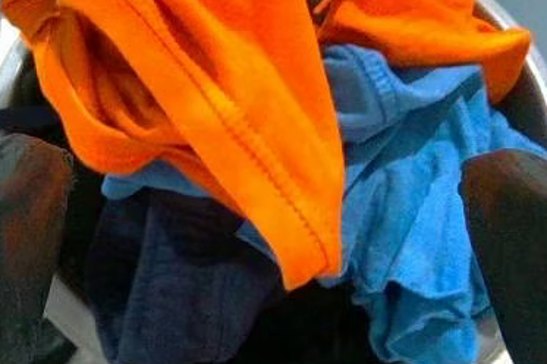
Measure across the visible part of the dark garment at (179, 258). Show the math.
Actual size ≈ 7.0 cm
Endpoints: (171, 192), (193, 362)
Apparent size = √((193 - 171)² + (362 - 192)²) = 171 px
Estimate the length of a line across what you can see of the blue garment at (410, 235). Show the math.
Actual size ≈ 12.8 cm
Endpoints: (389, 361), (440, 67)
Apparent size = √((440 - 389)² + (361 - 67)²) = 298 px
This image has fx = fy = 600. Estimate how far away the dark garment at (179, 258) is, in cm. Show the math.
Depth = focal length × actual size / apparent size = 600 × 7.0 / 171 = 24.6 cm
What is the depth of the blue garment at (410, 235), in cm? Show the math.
Depth = focal length × actual size / apparent size = 600 × 12.8 / 298 = 25.8 cm
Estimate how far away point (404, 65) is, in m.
0.26
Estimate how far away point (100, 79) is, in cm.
22.6
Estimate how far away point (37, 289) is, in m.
0.09
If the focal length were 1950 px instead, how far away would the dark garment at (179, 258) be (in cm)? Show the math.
Depth = focal length × actual size / apparent size = 1950 × 7.0 / 171 = 79.8 cm
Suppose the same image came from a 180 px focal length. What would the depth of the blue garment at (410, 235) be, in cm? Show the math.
Depth = focal length × actual size / apparent size = 180 × 12.8 / 298 = 7.7 cm
